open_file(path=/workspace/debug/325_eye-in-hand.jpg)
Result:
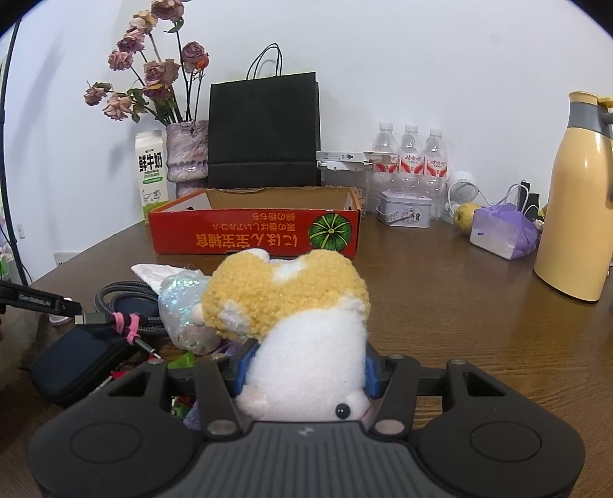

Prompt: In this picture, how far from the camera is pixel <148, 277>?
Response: About 273 mm

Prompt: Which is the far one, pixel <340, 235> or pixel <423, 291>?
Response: Pixel <340, 235>

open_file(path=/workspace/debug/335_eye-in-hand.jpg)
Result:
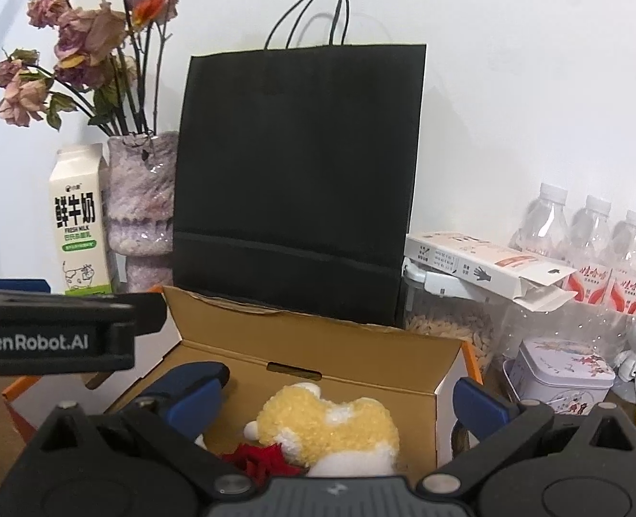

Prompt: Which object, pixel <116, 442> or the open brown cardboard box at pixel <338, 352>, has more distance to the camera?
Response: The open brown cardboard box at pixel <338, 352>

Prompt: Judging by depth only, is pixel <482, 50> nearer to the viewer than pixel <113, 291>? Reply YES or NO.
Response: YES

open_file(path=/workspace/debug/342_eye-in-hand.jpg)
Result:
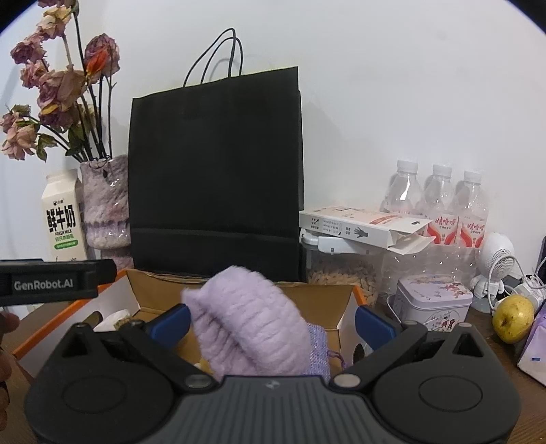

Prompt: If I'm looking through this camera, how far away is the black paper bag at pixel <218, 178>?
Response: About 295 mm

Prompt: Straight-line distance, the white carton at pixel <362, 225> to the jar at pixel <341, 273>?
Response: About 82 mm

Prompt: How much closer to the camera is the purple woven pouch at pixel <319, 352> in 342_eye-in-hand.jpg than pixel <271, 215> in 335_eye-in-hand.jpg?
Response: 134 mm

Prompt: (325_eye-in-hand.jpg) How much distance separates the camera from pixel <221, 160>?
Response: About 588 mm

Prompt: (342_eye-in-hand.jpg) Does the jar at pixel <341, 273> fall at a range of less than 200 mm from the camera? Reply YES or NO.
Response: NO

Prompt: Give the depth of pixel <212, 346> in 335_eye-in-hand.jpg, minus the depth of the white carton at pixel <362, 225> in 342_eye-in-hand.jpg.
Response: 114 mm

